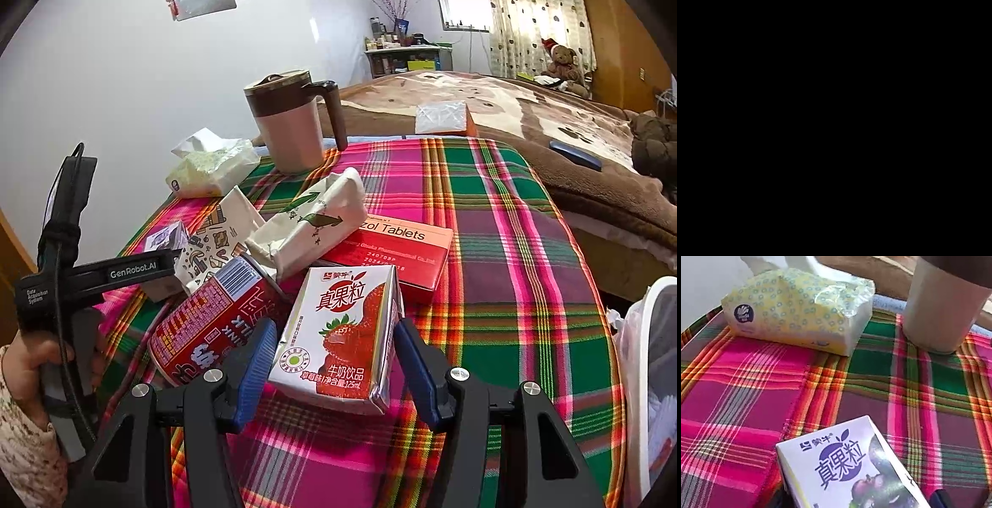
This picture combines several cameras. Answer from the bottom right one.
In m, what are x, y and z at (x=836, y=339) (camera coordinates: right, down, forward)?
(-0.001, -0.036, 0.203)

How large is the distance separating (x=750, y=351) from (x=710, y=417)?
81 millimetres

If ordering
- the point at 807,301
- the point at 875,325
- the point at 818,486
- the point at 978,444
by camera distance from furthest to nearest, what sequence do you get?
the point at 875,325 > the point at 807,301 > the point at 978,444 > the point at 818,486

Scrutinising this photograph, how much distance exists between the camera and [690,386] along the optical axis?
18.1cm

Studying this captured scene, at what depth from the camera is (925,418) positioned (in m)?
0.169

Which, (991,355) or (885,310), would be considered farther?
(885,310)

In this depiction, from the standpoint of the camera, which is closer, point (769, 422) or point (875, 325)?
point (769, 422)

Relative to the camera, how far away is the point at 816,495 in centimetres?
8.6

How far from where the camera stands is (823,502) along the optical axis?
0.084m

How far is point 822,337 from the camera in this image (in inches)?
8.05

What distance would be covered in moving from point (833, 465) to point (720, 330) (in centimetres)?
22.9

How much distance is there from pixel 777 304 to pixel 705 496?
0.160 m

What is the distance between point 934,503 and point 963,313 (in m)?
0.182

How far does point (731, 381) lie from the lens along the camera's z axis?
7.35 inches

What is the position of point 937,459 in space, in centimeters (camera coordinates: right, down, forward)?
(6.6, 4.9, 14.2)

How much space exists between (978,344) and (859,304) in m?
0.167

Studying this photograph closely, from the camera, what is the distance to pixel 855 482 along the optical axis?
91 millimetres

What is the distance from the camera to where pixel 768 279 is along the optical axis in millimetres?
208

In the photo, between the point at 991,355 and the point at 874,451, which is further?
the point at 991,355

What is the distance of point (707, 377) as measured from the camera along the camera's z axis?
190 mm

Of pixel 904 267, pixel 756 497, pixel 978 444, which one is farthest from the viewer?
pixel 904 267

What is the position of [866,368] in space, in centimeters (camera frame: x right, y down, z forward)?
(2.6, -1.2, 20.8)

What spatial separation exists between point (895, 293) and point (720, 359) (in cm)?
39.8
